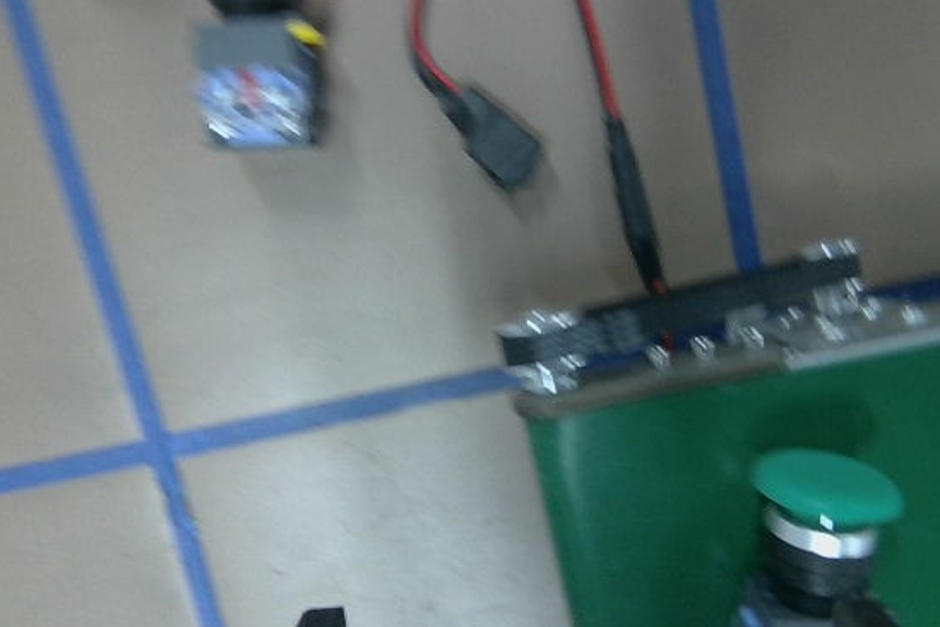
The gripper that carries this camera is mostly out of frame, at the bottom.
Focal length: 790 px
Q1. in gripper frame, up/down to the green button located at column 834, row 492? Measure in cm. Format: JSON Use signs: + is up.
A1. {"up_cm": 0.6}

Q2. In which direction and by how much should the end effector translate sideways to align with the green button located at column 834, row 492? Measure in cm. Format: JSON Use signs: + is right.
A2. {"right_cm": 7.6}

